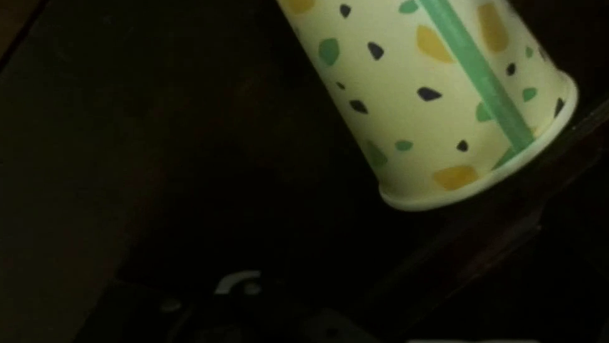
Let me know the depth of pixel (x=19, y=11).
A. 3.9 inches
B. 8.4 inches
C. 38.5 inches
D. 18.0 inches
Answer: B. 8.4 inches
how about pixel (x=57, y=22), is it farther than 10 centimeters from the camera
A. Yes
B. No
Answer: A. Yes
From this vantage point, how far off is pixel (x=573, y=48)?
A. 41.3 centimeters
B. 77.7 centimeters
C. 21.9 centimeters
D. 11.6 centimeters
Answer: C. 21.9 centimeters
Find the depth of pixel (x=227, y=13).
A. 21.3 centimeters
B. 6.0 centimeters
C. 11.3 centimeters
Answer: A. 21.3 centimeters
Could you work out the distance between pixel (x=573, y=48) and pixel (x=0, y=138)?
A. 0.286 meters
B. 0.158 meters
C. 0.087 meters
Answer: A. 0.286 meters
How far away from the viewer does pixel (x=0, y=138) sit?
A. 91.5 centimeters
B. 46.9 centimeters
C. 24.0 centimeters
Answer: C. 24.0 centimeters
